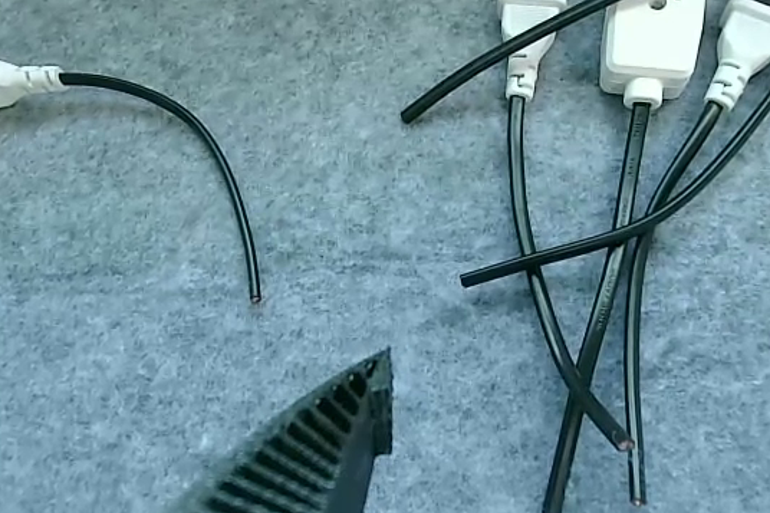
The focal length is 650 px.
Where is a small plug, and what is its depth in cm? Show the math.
Location: (757, 30)
Edge pixels: (728, 110), (767, 6)
Apparent size = √((767 − 728)² + (110 − 6)²) = 111 px
True size ≈ 3.8 cm
Depth = focal length × true size ÷ apparent size = 650 × 3.8 ÷ 111 = 22.3 cm
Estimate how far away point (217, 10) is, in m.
0.253
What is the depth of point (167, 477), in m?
0.195
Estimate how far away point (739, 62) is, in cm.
21.0
